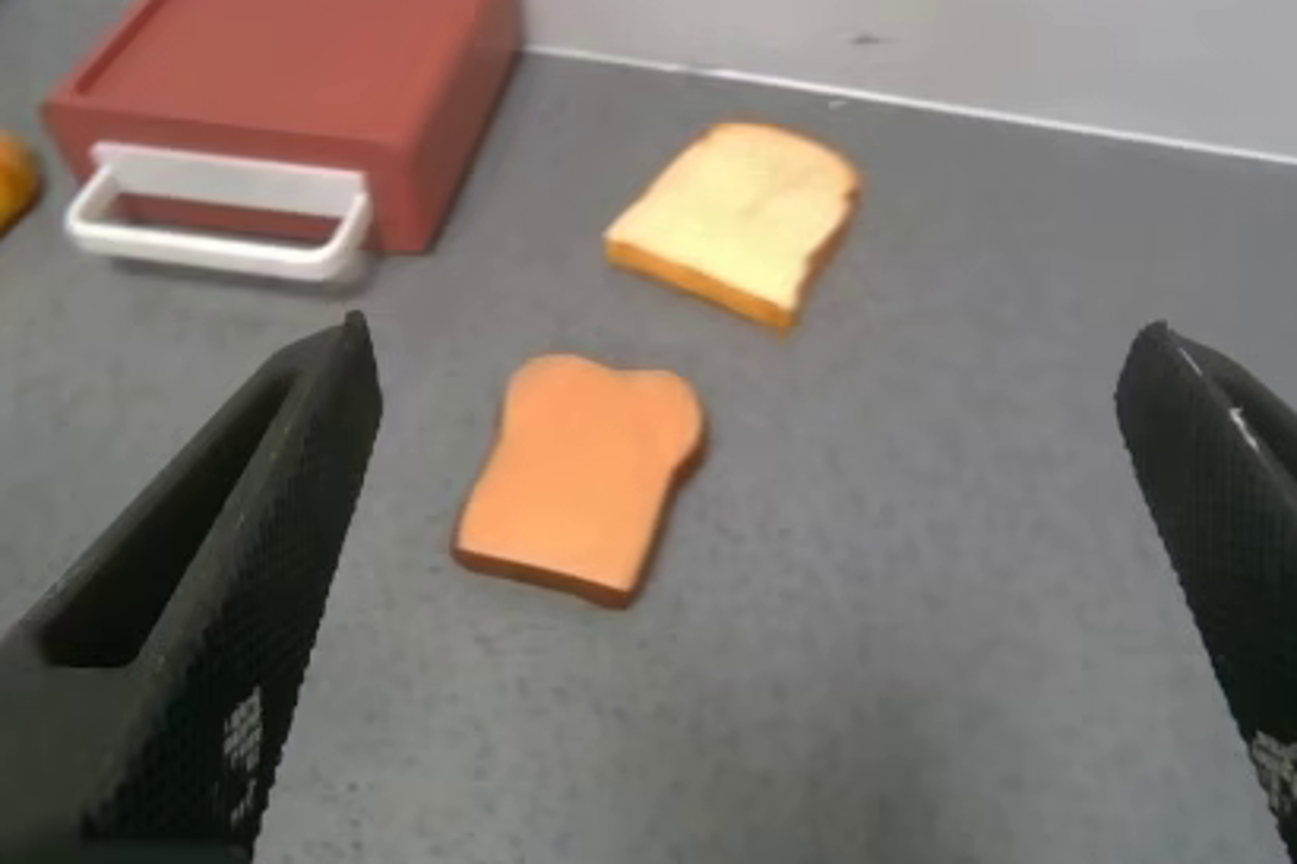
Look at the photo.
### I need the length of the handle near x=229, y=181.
Roughly 15 cm

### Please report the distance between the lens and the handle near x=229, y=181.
Roughly 53 cm

